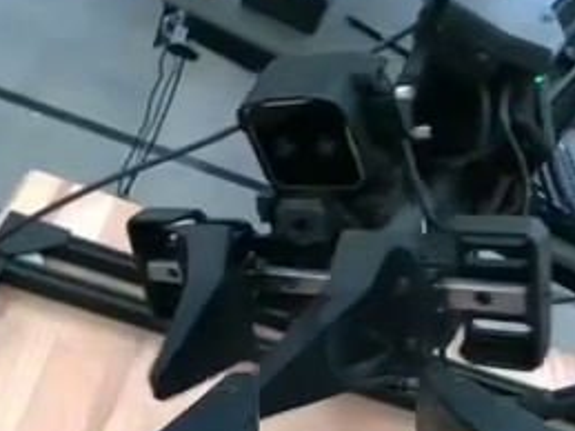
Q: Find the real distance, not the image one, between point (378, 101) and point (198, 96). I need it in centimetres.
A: Roughly 274.6 centimetres.
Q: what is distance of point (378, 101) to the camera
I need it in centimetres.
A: It's roughly 27.8 centimetres from the lens.
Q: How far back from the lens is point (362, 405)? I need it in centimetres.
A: 67.6 centimetres, roughly.
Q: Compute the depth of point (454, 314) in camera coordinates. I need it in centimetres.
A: It's roughly 27.2 centimetres from the lens.
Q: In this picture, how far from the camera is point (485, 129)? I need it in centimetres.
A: Roughly 32.2 centimetres.
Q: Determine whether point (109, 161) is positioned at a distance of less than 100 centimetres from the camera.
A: no
